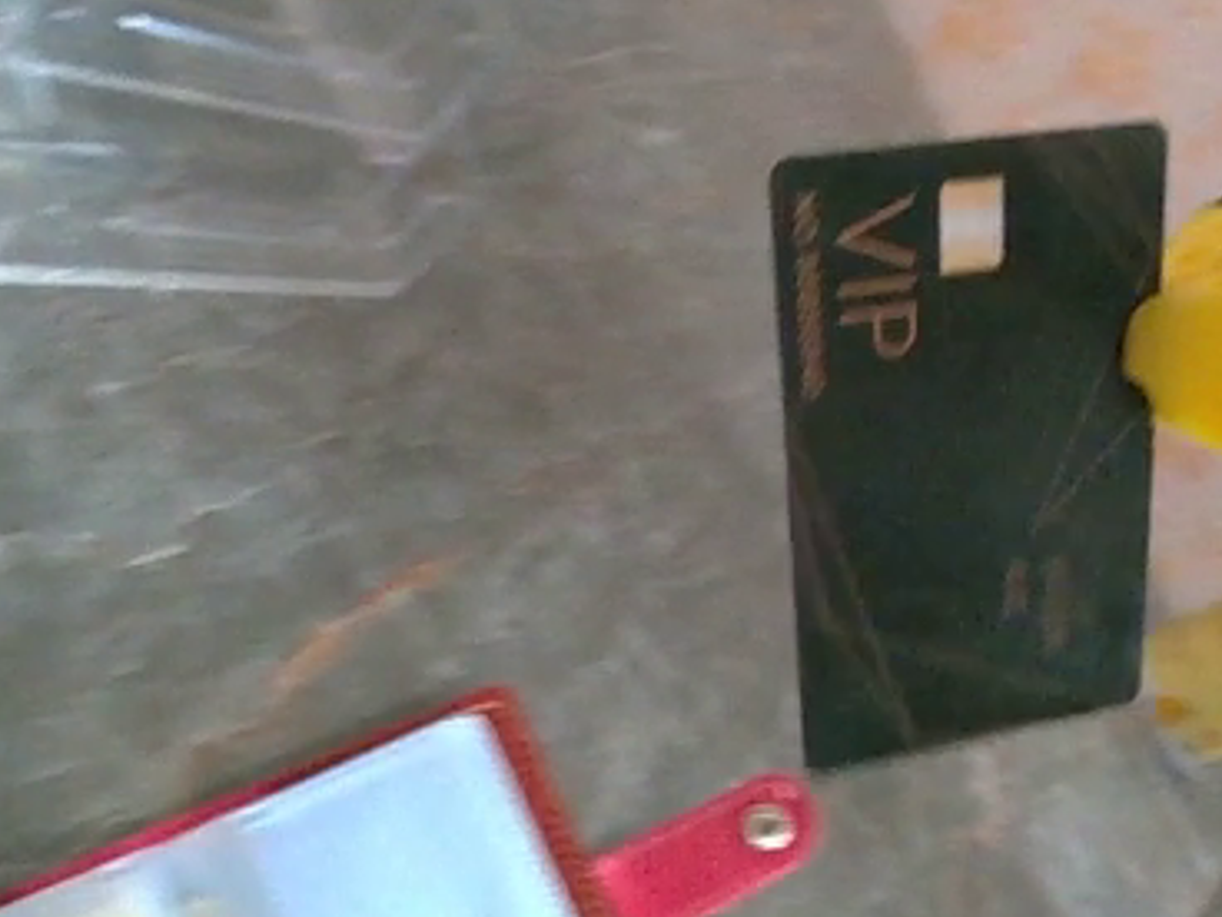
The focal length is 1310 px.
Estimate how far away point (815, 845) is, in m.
0.337
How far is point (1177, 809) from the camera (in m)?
0.582
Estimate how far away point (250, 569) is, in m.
0.231
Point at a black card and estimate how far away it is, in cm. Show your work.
Position in the image: (964, 284)
Edges: (966, 143), (1001, 730)
Span in the image = sqrt((1001 - 966)^2 + (730 - 143)^2) = 588 px
True span ≈ 8.0 cm
Distance = focal length * true span / span in the image = 1310 * 8.0 / 588 = 17.8 cm
